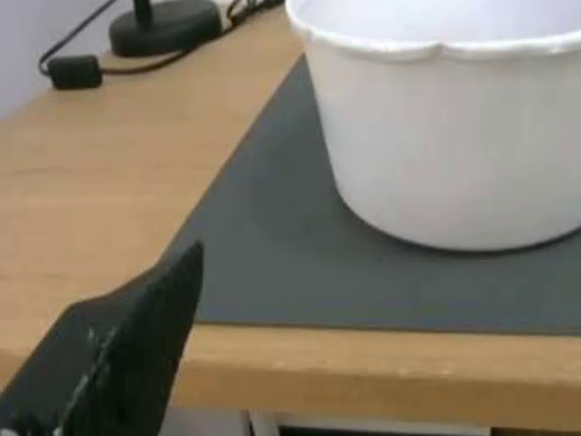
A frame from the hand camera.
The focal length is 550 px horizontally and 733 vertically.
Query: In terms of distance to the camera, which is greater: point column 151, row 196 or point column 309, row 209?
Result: point column 151, row 196
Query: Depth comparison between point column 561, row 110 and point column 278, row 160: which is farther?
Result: point column 278, row 160
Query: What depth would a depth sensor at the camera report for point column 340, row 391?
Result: 25.1 cm
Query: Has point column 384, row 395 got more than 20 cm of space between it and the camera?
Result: yes
